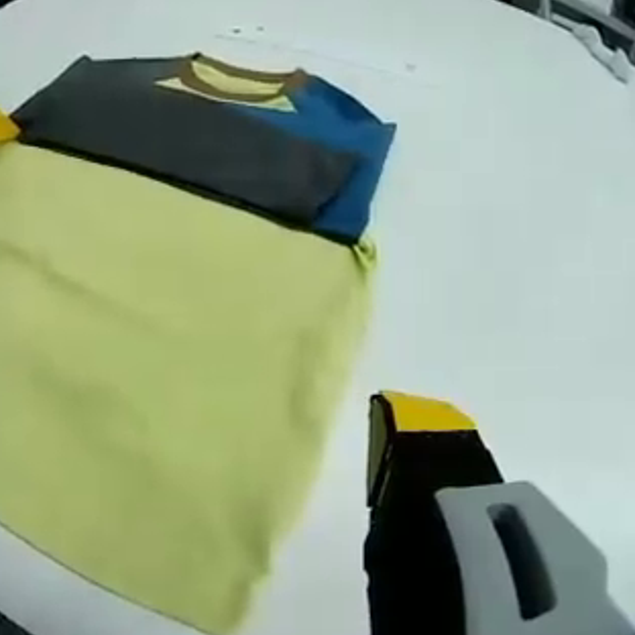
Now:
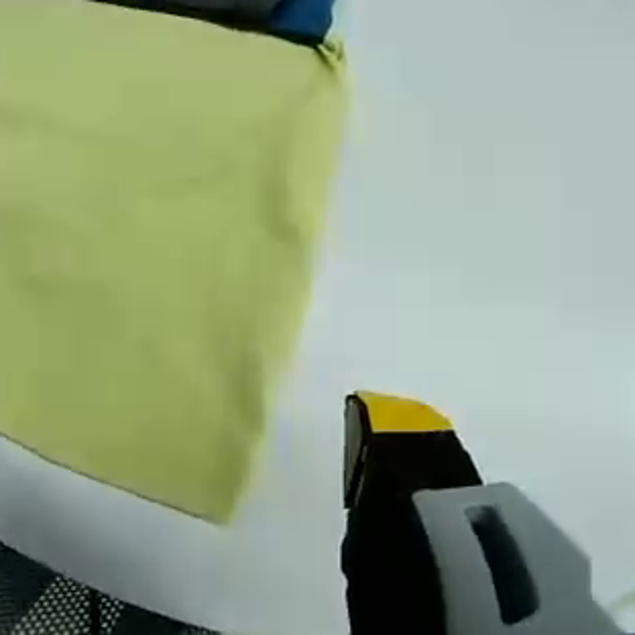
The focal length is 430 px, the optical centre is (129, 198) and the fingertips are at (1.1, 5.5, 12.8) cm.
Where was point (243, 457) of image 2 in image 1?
[248, 590]
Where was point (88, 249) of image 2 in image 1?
[134, 418]
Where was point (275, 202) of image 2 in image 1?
[299, 396]
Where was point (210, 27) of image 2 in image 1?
[259, 220]
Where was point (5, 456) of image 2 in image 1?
[46, 571]
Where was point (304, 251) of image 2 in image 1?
[319, 439]
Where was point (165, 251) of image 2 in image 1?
[202, 429]
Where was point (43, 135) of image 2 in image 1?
[99, 310]
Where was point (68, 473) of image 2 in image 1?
[98, 589]
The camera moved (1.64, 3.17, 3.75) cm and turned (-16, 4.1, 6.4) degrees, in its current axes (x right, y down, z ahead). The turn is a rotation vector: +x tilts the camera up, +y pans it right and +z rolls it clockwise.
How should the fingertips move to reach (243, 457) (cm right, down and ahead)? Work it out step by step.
In image 1: (248, 590)
Lens distortion: too large to triangulate
Estimated depth ≈ 12.8 cm
Right of the camera ≈ 4.0 cm
Down from the camera ≈ 9.2 cm
From the fingertips = (right, down, depth) - fingertips = (4.0, 9.2, 12.8) - (1.1, 5.5, 12.8) = (2.9, 3.7, 0.0) cm
Would the fingertips close on that exact spot? no
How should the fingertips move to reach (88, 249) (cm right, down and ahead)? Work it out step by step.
In image 1: (134, 418)
Lens distortion: too large to triangulate
Estimated depth ≈ 17.7 cm
Right of the camera = (x - centre x) * depth / focal length = (88 - 129) * 17.7 / 430 = -1.7 cm
Down from the camera = (y - centre y) * depth / focal length = (249 - 198) * 17.7 / 430 = 2.1 cm
From the fingertips = (right, down, depth) - fingertips = (-1.7, 2.1, 17.7) - (1.1, 5.5, 12.8) = (-2.8, -3.4, 4.9) cm
Would the fingertips close on that exact spot? no
